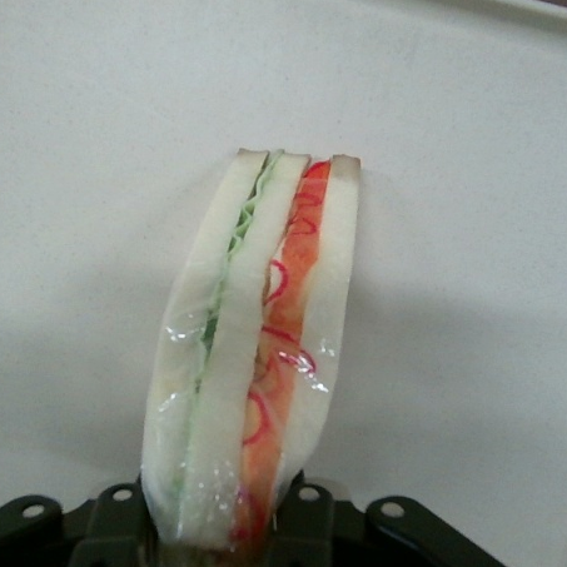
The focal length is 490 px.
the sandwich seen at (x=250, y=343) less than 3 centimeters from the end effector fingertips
no
